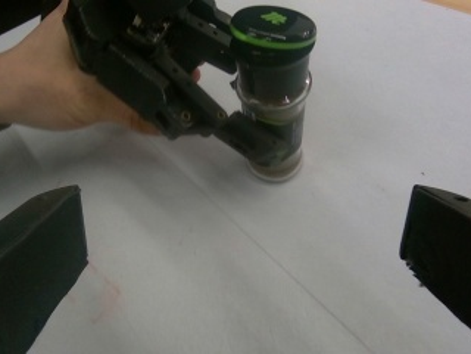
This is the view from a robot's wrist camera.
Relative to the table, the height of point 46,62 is 10cm.
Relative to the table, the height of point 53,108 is 8cm.
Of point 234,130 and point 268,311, point 234,130 is higher.
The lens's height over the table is 20cm.
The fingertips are 10cm off the table.
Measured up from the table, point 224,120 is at 7cm.
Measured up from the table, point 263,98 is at 8cm.
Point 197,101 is 9cm above the table.
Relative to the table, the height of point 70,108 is 8cm.
